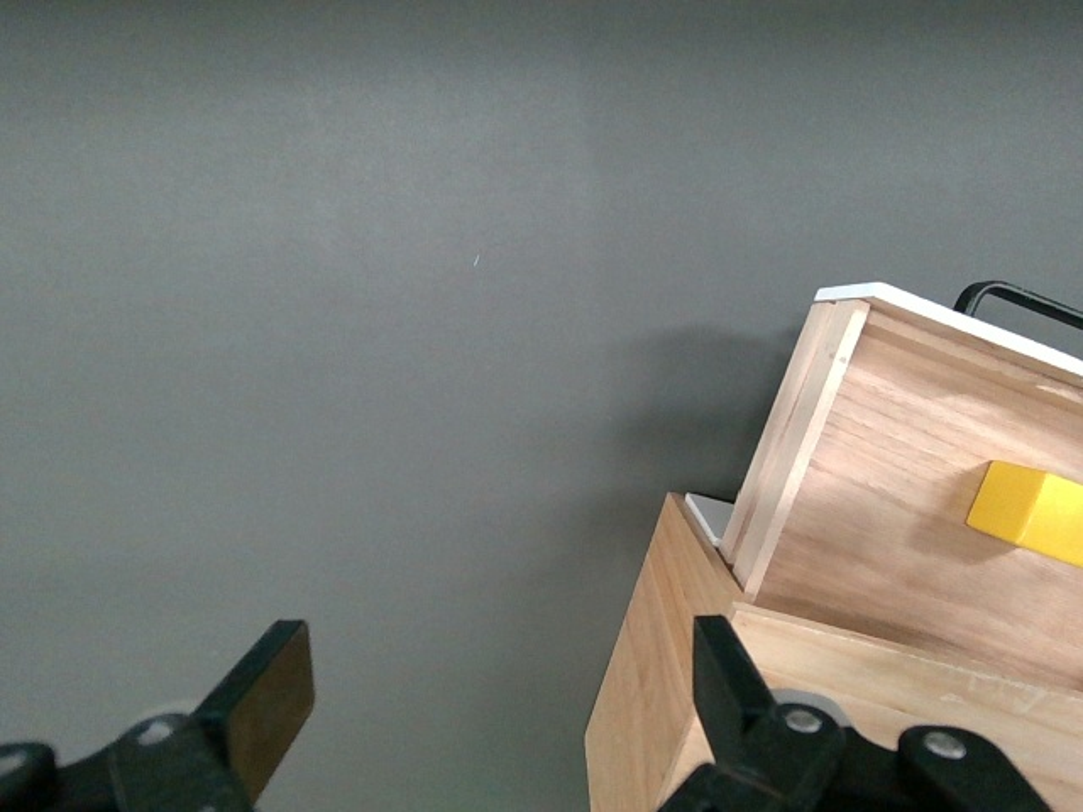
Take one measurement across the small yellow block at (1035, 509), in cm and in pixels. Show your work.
Physical span: about 4.8 cm
Edges: (1023, 545), (1048, 472)
Span in the image = sqrt((1048 - 1023)^2 + (545 - 472)^2) = 77 px
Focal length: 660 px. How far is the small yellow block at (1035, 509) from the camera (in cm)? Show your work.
Depth = focal length * physical span / span in the image = 660 * 4.8 / 77 = 41.1 cm
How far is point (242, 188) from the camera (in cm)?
52.1
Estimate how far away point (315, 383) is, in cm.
55.5
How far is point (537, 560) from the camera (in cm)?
58.9
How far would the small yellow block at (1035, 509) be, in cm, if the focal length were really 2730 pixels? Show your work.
Depth = focal length * physical span / span in the image = 2730 * 4.8 / 77 = 170.2 cm
